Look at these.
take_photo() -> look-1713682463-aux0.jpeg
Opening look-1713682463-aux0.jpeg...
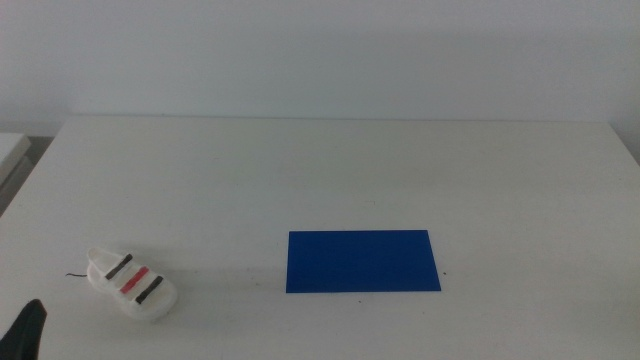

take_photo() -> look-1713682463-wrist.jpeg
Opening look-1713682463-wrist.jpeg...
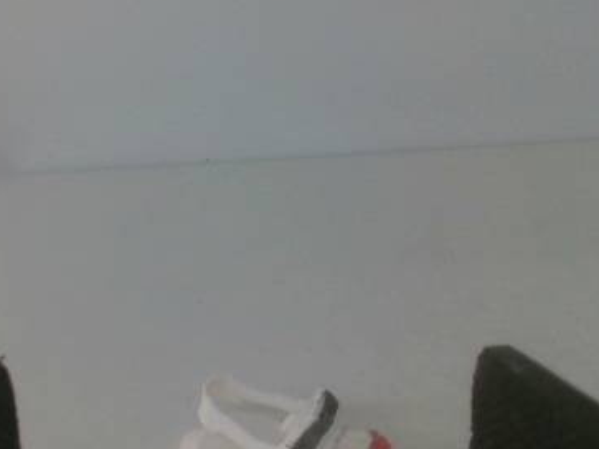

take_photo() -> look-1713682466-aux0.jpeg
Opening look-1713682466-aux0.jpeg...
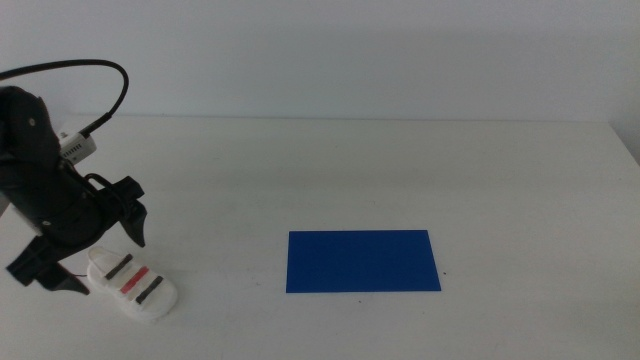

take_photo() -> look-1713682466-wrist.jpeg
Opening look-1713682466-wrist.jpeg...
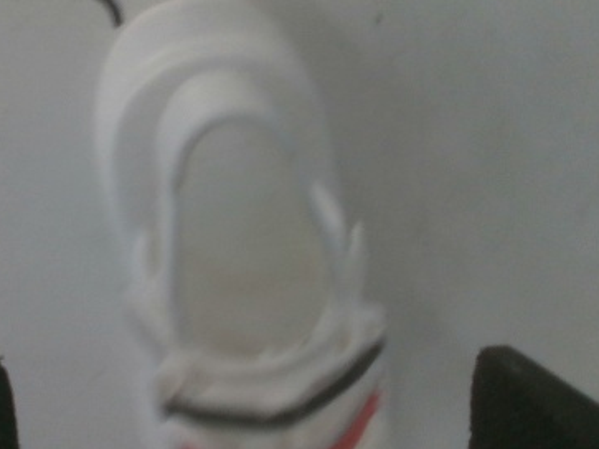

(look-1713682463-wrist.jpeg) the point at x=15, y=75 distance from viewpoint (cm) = 57
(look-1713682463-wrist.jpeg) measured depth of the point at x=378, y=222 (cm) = 52
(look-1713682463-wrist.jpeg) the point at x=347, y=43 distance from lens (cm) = 58
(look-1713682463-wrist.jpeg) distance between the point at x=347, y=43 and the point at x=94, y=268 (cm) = 26
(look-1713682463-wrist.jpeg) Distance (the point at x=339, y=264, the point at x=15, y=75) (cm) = 31
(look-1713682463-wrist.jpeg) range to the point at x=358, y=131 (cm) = 62
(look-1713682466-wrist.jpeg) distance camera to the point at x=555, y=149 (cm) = 17
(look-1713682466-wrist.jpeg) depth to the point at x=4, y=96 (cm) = 14
